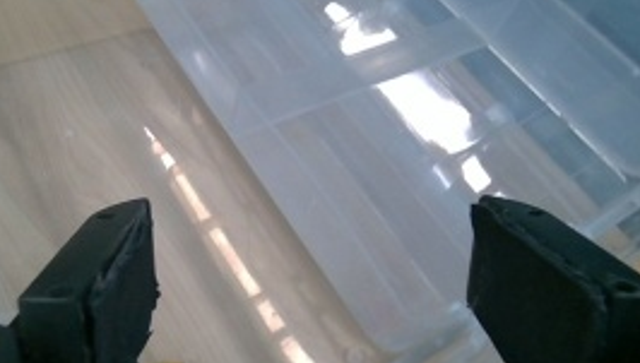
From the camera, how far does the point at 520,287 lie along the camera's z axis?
0.088 m

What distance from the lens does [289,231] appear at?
0.324m

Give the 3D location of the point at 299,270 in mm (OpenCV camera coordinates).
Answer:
(-13, 53, 310)

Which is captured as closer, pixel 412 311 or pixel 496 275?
pixel 496 275

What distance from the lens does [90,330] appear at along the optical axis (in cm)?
6.7

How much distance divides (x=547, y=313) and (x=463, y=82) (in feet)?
1.237

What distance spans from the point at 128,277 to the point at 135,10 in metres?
0.365

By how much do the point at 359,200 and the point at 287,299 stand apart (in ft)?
0.287

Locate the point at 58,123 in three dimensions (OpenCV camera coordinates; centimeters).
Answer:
(-16.7, -3.7, 32.0)

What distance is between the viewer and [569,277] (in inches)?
3.01

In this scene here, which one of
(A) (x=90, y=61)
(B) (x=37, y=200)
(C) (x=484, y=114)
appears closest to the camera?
(B) (x=37, y=200)

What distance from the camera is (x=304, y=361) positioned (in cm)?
28.1

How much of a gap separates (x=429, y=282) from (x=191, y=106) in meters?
0.195

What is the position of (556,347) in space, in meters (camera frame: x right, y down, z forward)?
(0.034, 0.024, 0.079)

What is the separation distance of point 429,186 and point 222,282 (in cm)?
16.3

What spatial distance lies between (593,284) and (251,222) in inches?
10.13

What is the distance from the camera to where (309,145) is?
36.1 centimetres

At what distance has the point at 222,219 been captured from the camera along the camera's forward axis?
314mm

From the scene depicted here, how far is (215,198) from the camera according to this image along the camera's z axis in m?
0.321

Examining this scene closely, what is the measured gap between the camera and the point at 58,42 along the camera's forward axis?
14.08 inches

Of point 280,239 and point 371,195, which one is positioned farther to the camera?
point 371,195

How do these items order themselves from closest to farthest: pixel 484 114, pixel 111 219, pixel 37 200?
pixel 111 219 → pixel 37 200 → pixel 484 114

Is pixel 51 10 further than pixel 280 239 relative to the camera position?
Yes
